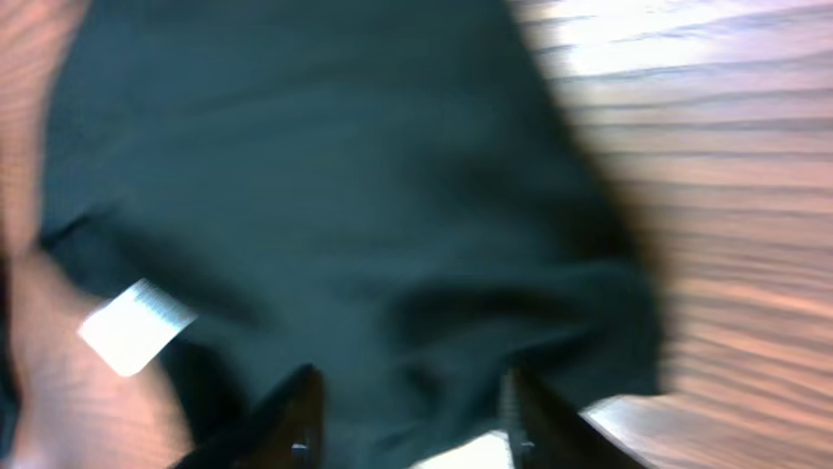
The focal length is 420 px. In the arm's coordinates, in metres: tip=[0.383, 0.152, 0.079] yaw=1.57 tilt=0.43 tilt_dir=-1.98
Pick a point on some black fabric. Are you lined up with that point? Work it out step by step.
Black fabric: pixel (316, 168)
Where the gripper would land: (490, 275)
Offset right in the picture ~ -0.080 m
Offset up in the picture ~ 0.037 m
Picture right, in the arm's axes = (cos(yaw), sin(yaw)) = (cos(1.57), sin(1.57)) = (0.001, 1.000)
Picture up, in the arm's axes = (-sin(yaw), cos(yaw)) = (-1.000, 0.001)
Move = offset right * picture right + offset up * picture up = -0.080 * (0.001, 1.000) + 0.037 * (-1.000, 0.001) = (-0.037, -0.080) m
Goal = tip + move = (0.383, 0.152) + (-0.037, -0.080) = (0.346, 0.072) m
Length of the move = sqrt((-0.037)**2 + (-0.080)**2) = 0.088 m
Lined up (within 0.02 m)? 0.088 >= 0.02, so no
